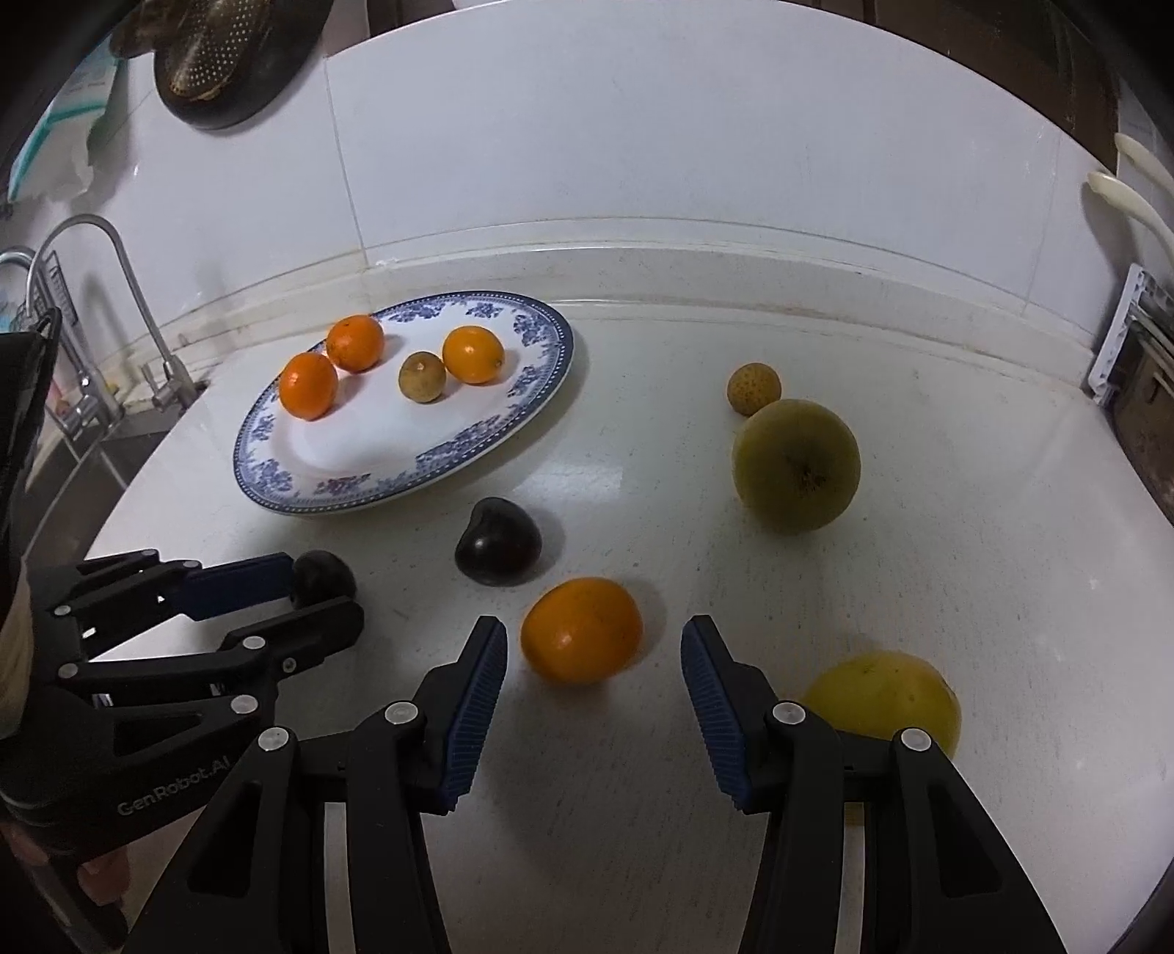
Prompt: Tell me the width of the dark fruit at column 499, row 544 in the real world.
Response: Roughly 25mm.

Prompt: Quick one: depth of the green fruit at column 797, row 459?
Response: I'd estimate 138mm.

